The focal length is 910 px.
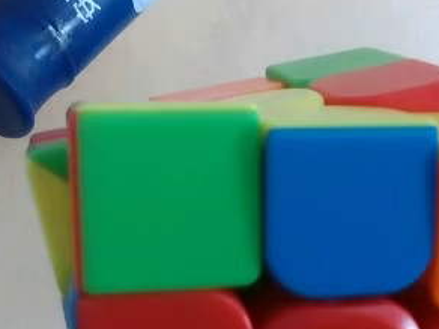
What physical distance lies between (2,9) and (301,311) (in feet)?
0.927

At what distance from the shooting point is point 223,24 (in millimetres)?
463

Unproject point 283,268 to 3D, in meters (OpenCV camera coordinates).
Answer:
(0.006, 0.009, 0.083)

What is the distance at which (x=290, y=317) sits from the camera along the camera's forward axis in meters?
0.084

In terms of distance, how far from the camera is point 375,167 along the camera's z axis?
0.082 metres

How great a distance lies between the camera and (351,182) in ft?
0.269

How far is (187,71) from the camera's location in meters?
0.447

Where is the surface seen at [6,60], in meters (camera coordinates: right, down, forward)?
(-0.075, -0.036, 0.336)

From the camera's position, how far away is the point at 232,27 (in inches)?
18.36

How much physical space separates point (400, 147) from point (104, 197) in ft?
0.088

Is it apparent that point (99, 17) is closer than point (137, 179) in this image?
No

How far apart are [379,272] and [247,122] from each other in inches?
0.75

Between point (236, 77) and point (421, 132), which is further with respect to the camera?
point (236, 77)

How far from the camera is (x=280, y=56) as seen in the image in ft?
1.591

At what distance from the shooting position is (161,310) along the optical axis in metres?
0.082

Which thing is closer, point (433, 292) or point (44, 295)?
point (433, 292)

